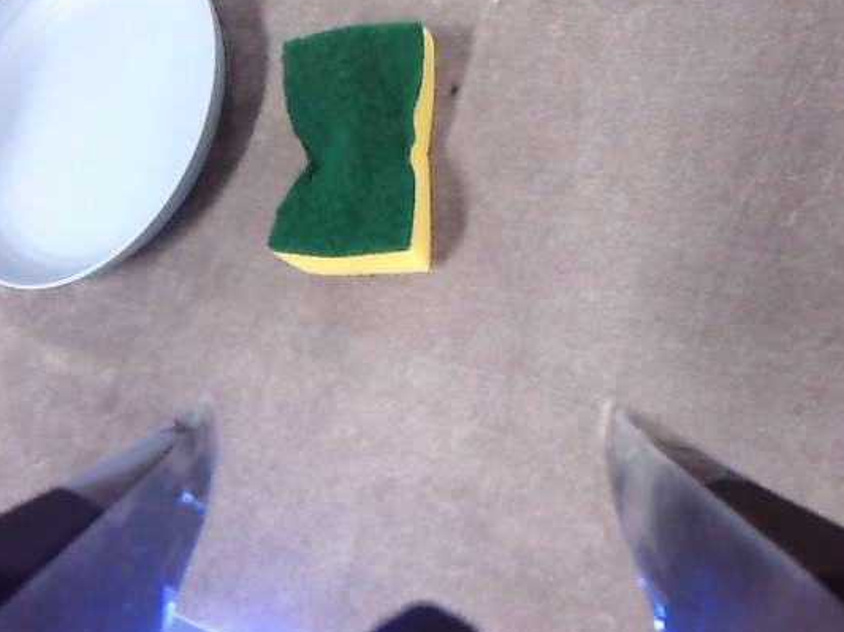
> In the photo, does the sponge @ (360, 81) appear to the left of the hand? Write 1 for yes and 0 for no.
1
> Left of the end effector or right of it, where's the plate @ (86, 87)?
For the plate @ (86, 87), it's left.
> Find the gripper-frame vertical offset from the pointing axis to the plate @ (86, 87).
It's 3.0 cm up in the gripper's frame.
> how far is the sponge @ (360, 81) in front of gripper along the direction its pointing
Approx. 19.0 cm.
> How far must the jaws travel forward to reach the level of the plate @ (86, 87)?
That'd be 29.7 cm.
